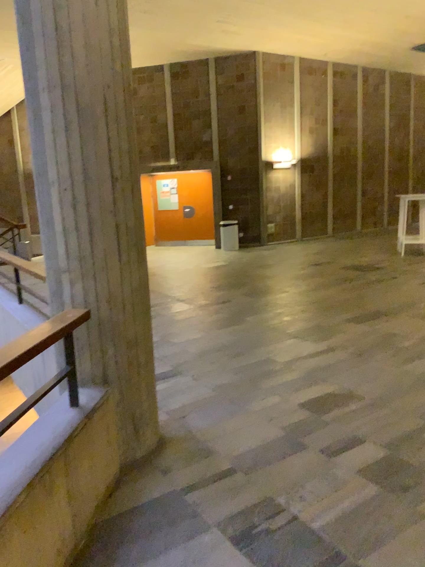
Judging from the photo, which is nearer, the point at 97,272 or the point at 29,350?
the point at 29,350

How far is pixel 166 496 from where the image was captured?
228 centimetres

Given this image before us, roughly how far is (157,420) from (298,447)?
91cm

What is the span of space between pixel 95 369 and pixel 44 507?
798mm

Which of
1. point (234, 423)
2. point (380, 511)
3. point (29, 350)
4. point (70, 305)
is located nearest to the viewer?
point (29, 350)

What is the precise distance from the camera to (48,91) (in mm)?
2201

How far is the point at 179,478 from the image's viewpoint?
2422 mm

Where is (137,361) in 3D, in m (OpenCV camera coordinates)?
(-0.40, 0.45, 2.55)

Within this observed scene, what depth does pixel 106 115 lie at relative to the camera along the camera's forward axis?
7.38 feet

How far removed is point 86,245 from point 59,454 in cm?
97

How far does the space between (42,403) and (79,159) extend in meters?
1.17

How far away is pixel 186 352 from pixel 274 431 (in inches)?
65.3

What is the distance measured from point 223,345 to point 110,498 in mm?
2320

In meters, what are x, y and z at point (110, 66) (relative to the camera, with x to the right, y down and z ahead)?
(-0.48, -1.00, 2.23)

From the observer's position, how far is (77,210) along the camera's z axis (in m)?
2.28

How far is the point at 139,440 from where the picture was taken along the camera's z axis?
8.54 ft

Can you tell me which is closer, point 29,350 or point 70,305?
point 29,350

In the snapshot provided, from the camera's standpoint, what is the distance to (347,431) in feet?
9.18

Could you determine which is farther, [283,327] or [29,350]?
[283,327]

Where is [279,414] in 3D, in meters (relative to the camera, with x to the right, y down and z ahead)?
(0.44, 0.89, 3.07)

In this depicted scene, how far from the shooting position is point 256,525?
2055 mm

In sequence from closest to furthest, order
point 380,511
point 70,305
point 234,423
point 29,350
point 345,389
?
point 29,350 → point 380,511 → point 70,305 → point 234,423 → point 345,389

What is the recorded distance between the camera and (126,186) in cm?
235
